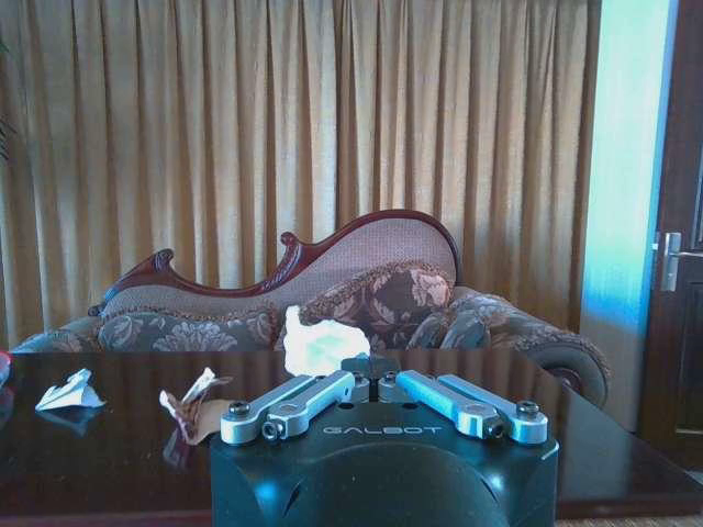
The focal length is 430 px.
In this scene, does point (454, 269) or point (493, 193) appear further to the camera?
point (493, 193)

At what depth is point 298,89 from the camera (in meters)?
2.415

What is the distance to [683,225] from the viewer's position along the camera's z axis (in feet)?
5.573

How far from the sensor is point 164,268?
1.968m

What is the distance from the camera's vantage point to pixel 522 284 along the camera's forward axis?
8.758ft

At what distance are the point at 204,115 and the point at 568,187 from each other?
7.185 ft

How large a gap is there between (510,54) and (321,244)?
165.1 cm

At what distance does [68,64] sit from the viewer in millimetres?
2310

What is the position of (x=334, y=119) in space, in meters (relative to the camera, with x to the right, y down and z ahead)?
(-0.071, -0.828, 2.422)

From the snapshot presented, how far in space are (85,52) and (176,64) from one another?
0.480m

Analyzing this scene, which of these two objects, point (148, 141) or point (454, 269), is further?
point (148, 141)

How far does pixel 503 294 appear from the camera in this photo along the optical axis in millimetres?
2666

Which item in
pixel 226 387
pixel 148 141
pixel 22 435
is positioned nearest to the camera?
pixel 22 435

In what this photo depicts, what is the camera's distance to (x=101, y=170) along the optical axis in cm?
239.2

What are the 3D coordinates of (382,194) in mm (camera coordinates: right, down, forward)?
(213, -425, 2577)

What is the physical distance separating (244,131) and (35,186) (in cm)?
119.7

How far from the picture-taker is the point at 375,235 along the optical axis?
78.05 inches
